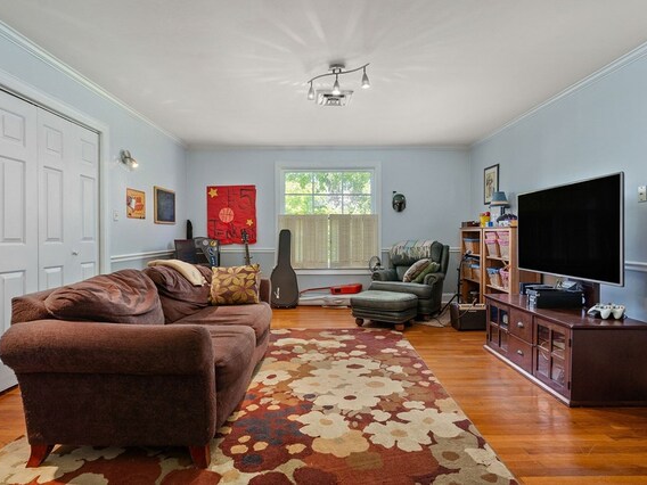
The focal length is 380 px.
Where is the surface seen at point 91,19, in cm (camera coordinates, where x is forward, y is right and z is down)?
(235, -143, -138)

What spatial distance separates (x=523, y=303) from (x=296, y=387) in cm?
193

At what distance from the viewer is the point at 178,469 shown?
1713mm

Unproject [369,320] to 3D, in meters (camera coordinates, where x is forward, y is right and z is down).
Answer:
(4.50, 0.54, 0.91)

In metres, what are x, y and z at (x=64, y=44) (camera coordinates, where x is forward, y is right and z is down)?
(2.67, -1.83, -1.39)

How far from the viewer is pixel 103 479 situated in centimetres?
164

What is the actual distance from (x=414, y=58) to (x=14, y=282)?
10.8 feet

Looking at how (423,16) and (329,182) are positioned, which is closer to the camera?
(423,16)

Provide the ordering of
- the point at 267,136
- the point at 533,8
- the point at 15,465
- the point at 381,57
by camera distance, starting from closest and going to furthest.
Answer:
the point at 15,465, the point at 533,8, the point at 381,57, the point at 267,136

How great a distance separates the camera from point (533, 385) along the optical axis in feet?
8.99

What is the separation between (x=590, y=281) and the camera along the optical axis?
283 cm

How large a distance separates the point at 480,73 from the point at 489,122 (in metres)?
1.59

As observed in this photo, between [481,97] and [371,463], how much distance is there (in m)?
3.37

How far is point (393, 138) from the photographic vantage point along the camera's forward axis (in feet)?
17.5

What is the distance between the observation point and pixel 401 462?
5.81 ft

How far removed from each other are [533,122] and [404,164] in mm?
2009

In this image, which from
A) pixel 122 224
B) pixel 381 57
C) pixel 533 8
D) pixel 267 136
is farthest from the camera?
pixel 267 136

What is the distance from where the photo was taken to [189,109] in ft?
13.4

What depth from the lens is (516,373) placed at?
9.72ft

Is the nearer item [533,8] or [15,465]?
[15,465]

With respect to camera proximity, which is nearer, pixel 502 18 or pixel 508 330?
pixel 502 18

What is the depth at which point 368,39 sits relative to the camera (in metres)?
2.59

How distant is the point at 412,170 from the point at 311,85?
114 inches
